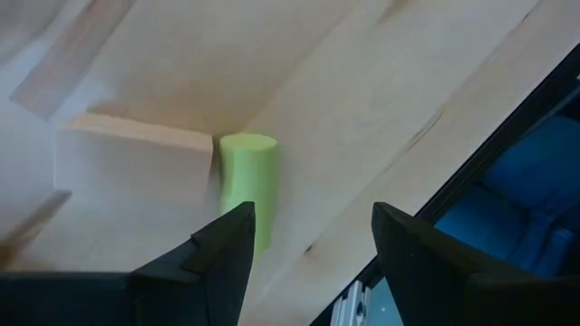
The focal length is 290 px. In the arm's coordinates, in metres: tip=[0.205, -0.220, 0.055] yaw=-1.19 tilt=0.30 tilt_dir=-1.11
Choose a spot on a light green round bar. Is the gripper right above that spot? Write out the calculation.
Light green round bar: pixel (248, 149)
Spot straight below the gripper: (282, 170)
Gap right in the image: about -0.018 m
Gap up in the image: about 0.015 m
Image right, in the arm's axes = (cos(yaw), sin(yaw)) = (cos(-1.19), sin(-1.19)) = (0.372, -0.928)
Image up, in the arm's axes = (-sin(yaw), cos(yaw)) = (0.928, 0.372)
Move = gap right * image right + gap up * image up = -0.018 * (0.372, -0.928) + 0.015 * (0.928, 0.372) = (0.007, 0.022) m
New position = tip + move = (0.205, -0.220) + (0.007, 0.022) = (0.212, -0.198) m
Distance to move = sqrt(0.007^2 + 0.022^2) = 0.023 m
Lined up (within 0.02 m)? 0.023 >= 0.02, so no
